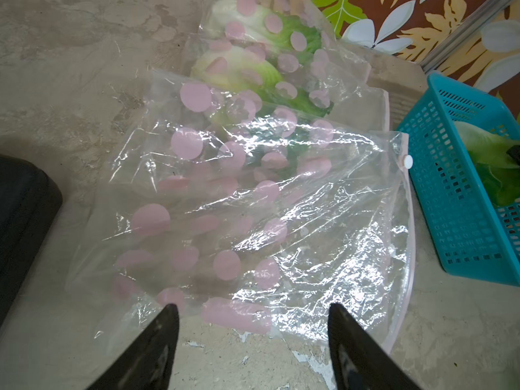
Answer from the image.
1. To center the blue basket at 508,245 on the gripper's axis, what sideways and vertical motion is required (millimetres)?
324 millimeters right, 96 millimeters down.
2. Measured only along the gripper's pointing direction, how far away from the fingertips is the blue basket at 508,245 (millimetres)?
159 millimeters.
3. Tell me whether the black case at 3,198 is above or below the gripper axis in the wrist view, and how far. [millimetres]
16 millimeters up.
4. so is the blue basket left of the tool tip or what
No.
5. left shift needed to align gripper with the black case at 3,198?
Yes.
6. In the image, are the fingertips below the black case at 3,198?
Yes.
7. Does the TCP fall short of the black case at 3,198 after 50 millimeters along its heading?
Yes.
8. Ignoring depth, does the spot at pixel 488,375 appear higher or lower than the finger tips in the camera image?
Lower.
